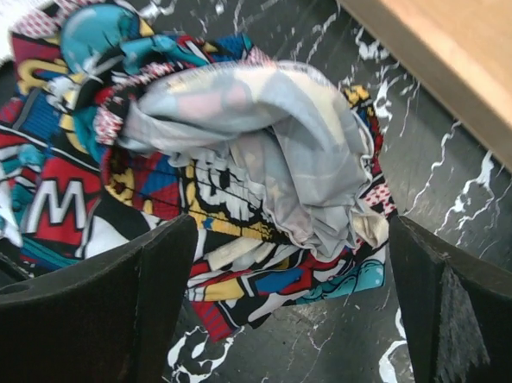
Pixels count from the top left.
end effector lateral offset to the printed fabric seen at (72, 189): 16.1 cm left
axial distance tip to the printed fabric seen at (72, 189): 8.5 cm
